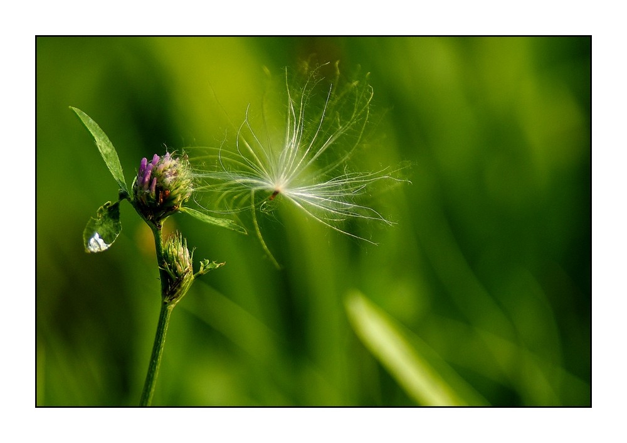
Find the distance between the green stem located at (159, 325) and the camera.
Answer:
Roughly 0.174 m
